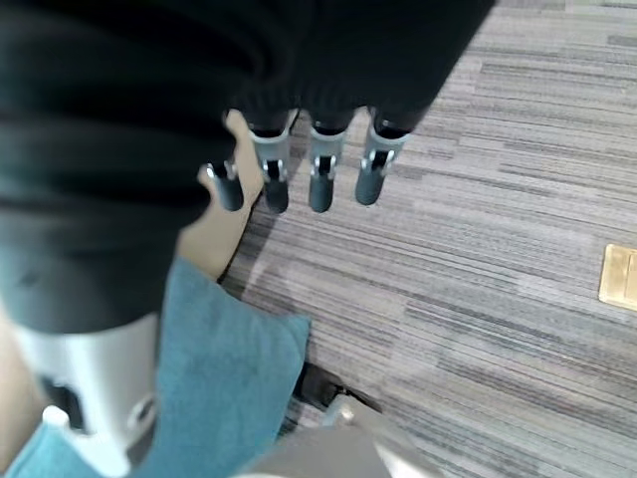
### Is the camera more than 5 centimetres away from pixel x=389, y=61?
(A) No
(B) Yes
B

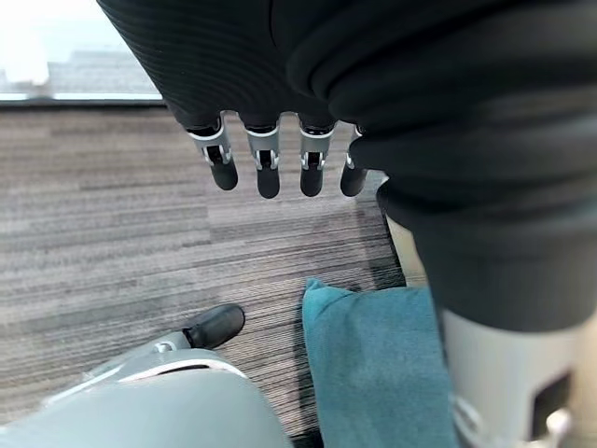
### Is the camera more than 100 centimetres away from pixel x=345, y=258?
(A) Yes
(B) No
B

